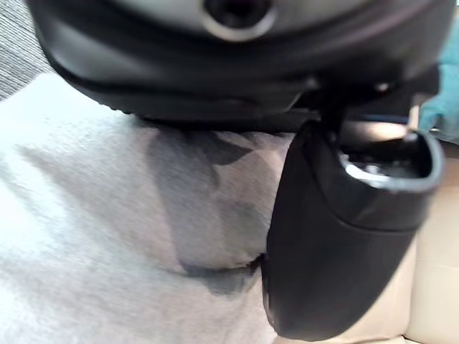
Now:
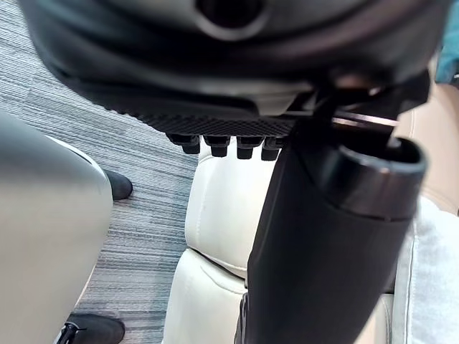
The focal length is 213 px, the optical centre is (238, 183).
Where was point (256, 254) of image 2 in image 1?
on the gripper
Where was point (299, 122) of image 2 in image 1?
on the gripper
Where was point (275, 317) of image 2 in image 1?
on the gripper
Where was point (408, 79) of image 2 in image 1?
on the gripper
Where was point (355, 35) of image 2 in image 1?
on the gripper
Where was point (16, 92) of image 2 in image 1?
out of view
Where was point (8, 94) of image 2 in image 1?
out of view
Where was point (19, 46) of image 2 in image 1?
out of view
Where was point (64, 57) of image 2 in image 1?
on the gripper
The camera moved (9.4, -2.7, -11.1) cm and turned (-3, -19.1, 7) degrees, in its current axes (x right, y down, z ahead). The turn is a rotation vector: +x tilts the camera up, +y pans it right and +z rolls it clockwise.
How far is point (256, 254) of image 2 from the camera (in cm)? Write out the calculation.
Same point in image 1: it moves with the camera, so can't triangulate
Depth by eye ≈ 7.4 cm
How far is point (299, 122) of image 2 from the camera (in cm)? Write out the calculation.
Same point in image 1: it moves with the camera, so can't triangulate
Depth by eye ≈ 6.0 cm
